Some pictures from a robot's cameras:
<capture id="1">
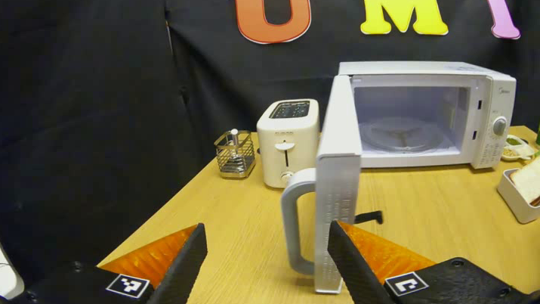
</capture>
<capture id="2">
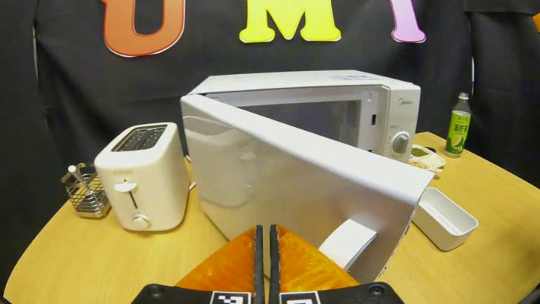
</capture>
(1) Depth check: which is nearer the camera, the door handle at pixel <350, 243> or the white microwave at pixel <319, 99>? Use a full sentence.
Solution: The nearer to the camera, of the door handle at pixel <350, 243> and the white microwave at pixel <319, 99>, is the door handle.
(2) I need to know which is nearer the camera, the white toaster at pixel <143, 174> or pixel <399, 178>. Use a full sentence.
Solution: Between the white toaster at pixel <143, 174> and pixel <399, 178>, the one that comes first in depth is pixel <399, 178>.
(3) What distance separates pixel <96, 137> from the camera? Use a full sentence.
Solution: Pixel <96, 137> has a depth from the camera of 64.5 cm.
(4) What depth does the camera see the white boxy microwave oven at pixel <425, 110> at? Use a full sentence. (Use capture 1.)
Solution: Along the camera's viewing axis, the white boxy microwave oven at pixel <425, 110> is 55.9 cm out.
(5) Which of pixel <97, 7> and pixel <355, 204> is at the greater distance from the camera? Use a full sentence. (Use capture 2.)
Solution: Of pixel <97, 7> and pixel <355, 204>, the more remote from the camera is pixel <97, 7>.
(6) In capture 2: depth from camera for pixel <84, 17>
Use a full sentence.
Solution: The camera is separated from pixel <84, 17> by 47.3 cm.
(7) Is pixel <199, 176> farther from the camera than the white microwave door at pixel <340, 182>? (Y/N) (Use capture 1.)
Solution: Y
